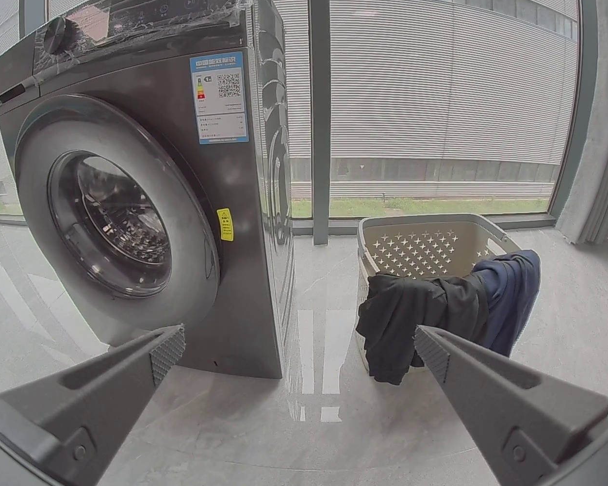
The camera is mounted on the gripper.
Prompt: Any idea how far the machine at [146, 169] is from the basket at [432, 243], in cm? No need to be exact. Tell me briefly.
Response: Taking depth into account, the machine at [146, 169] and the basket at [432, 243] are 70 cm apart.

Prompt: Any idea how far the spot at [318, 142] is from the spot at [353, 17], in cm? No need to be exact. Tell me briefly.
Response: Taking depth into account, the spot at [318, 142] and the spot at [353, 17] are 54 cm apart.

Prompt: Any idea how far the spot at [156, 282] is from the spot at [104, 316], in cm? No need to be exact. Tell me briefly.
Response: Taking depth into account, the spot at [156, 282] and the spot at [104, 316] are 29 cm apart.

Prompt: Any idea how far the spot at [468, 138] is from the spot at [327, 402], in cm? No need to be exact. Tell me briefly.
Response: Taking depth into account, the spot at [468, 138] and the spot at [327, 402] are 121 cm apart.

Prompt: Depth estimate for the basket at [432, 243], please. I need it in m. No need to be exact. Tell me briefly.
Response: Along the camera's viewing axis, the basket at [432, 243] is 0.68 m out.

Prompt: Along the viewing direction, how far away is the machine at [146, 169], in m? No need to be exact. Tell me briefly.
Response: The camera sees the machine at [146, 169] at a depth of 0.28 m.

